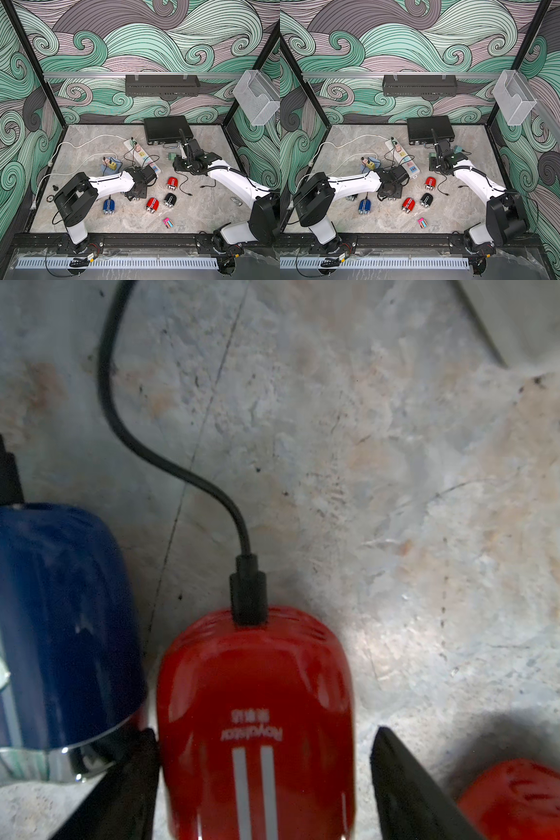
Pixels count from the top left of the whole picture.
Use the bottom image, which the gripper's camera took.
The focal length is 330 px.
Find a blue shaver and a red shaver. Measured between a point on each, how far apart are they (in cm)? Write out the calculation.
Blue shaver: pixel (6, 640), depth ≈ 7.6 cm
Red shaver: pixel (254, 711), depth ≈ 7.8 cm
Offset across the image ≈ 5.9 cm
Depth offset = 7.8 − 7.6 = 0.2 cm
Total distance = √(offset across the image² + depth offset²) = √(5.9² + 0.2²) = 5.9 cm
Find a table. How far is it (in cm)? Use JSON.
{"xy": [465, 507], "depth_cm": 10.1}
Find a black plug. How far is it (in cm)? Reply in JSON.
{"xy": [249, 588], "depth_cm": 8.8}
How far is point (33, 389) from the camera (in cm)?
9.4
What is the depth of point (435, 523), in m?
0.10
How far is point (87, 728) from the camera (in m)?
0.08
